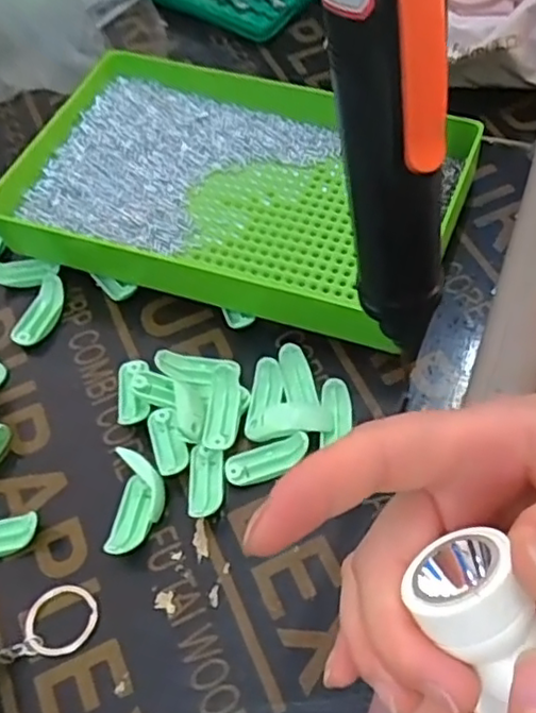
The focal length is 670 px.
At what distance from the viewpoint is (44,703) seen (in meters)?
0.284

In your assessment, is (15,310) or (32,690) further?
(15,310)

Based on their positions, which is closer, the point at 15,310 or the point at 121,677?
the point at 121,677

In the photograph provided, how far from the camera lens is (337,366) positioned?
14.04 inches

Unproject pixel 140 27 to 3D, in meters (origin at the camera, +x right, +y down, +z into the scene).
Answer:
(-0.088, -0.241, 0.546)

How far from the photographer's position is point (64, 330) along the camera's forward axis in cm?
39.5

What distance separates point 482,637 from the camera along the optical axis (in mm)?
145

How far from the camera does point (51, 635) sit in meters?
0.298

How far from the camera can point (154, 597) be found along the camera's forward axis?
30.2cm

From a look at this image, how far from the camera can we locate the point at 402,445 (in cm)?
16.6

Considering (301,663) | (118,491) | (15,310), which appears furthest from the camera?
(15,310)

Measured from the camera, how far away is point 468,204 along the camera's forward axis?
401 mm

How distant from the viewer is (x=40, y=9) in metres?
0.428

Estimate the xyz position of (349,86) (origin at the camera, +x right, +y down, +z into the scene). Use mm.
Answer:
(25, -78, 203)

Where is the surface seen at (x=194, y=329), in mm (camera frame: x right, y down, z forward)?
(-37, -13, 380)

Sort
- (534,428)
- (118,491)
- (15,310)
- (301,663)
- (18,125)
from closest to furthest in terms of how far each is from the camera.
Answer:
(534,428) → (301,663) → (118,491) → (15,310) → (18,125)

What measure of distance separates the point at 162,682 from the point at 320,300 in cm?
18.4

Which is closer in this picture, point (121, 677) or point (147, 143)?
point (121, 677)

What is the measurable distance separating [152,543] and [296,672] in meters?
0.089

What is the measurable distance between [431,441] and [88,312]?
273 millimetres

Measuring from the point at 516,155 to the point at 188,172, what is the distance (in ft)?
0.664

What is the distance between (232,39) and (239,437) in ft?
1.064

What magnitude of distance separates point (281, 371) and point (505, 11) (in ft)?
0.894
